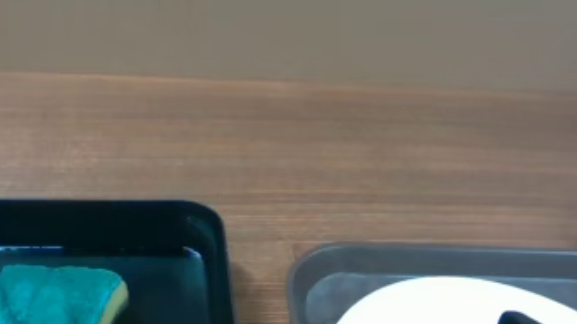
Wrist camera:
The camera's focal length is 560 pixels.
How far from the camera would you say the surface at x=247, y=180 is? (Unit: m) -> 0.449 m
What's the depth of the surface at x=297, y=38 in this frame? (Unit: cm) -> 60.5 cm
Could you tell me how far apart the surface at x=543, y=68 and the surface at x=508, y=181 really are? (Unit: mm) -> 243 mm
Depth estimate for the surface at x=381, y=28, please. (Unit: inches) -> 24.2 in
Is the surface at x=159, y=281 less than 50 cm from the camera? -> yep
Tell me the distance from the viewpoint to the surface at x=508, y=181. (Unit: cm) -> 49.9 cm
